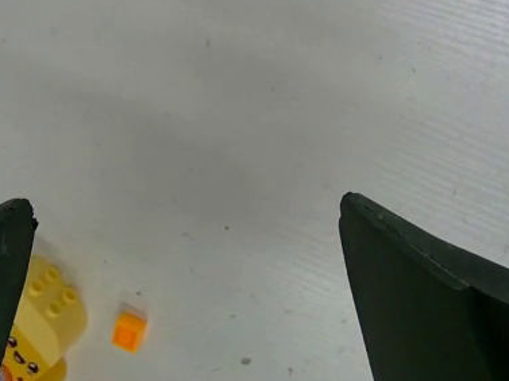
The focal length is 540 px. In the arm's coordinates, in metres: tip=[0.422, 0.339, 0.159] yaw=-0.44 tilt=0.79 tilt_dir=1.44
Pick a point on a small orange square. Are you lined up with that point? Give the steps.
Small orange square: pixel (130, 327)
Going straight down, the gripper lands at: (268, 146)
Offset right in the picture ≈ -0.078 m
Offset up in the picture ≈ -0.106 m
Picture right, in the arm's axes = (cos(yaw), sin(yaw)) = (cos(-0.44), sin(-0.44)) = (0.905, -0.426)
Picture up, in the arm's axes = (-sin(yaw), cos(yaw)) = (0.426, 0.905)
Move = offset right * picture right + offset up * picture up = -0.078 * (0.905, -0.426) + (-0.106) * (0.426, 0.905) = (-0.116, -0.063) m
New position = tip + move = (0.422, 0.339) + (-0.116, -0.063) = (0.306, 0.276) m
Length of the move = sqrt((-0.116)^2 + (-0.063)^2) = 0.132 m
Lined up (within 0.02 m)? 0.132 >= 0.02, so no
